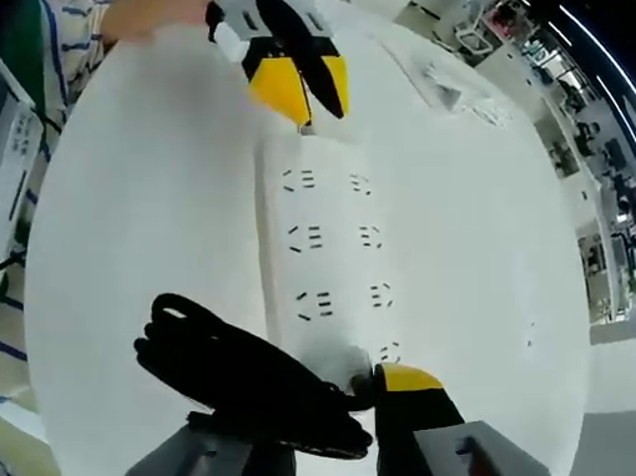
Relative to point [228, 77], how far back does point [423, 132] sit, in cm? 9.4 cm
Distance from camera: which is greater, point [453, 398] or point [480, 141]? point [480, 141]
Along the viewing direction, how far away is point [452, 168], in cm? 32.9 cm
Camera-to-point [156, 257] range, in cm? 16.4 cm
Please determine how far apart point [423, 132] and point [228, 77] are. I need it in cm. 26.1 cm
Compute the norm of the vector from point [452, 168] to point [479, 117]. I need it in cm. 23.2 cm
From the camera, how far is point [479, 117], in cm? 42.9 cm
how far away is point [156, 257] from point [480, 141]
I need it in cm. 51.4 cm
